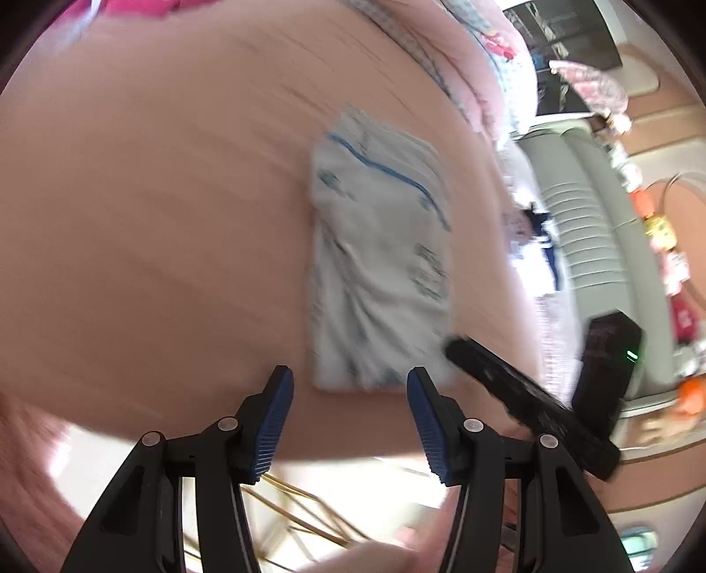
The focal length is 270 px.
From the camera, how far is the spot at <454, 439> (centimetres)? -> 7.3cm, roughly.
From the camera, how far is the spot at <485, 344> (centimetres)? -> 31.4cm, roughly.
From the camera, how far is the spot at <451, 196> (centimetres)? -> 33.8cm, roughly.
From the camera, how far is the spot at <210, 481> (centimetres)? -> 5.1cm, roughly.
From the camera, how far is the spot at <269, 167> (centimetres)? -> 15.3cm, roughly.
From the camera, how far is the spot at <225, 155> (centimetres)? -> 13.3cm, roughly.
